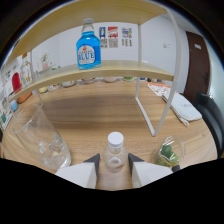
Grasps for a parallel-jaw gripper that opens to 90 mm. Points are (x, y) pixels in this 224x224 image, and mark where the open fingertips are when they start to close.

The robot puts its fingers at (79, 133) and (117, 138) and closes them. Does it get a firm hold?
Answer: No

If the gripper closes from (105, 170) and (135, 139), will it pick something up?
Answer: Yes

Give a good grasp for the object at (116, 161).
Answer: [[92, 152], [137, 154]]

